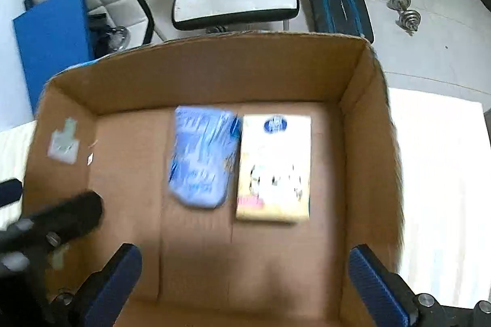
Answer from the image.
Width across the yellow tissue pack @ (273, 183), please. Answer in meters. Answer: 0.063 meters
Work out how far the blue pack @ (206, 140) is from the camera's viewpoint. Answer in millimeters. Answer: 241 millimeters
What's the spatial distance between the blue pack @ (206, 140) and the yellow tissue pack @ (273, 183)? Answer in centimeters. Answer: 8.0 centimeters
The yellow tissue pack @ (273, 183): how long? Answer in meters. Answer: 0.095 meters
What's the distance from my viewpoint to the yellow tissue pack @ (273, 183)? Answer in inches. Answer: 8.4 inches
